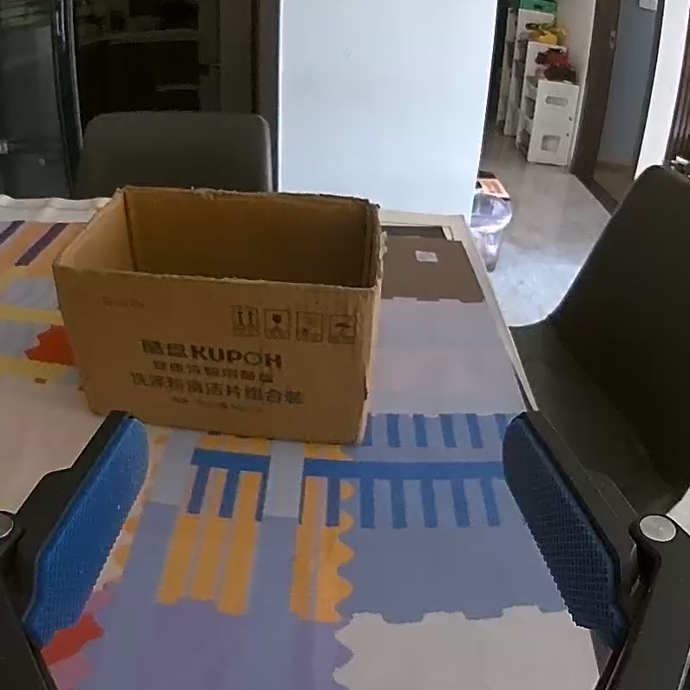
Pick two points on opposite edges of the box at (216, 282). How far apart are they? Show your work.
Physical size ≈ 20.3 cm
Edges: (206, 429), (223, 192)
Size in the image = √((223 - 206)² + (429 - 192)²) = 238 px
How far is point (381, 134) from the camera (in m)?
1.51
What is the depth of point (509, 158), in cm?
357.9
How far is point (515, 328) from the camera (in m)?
0.93
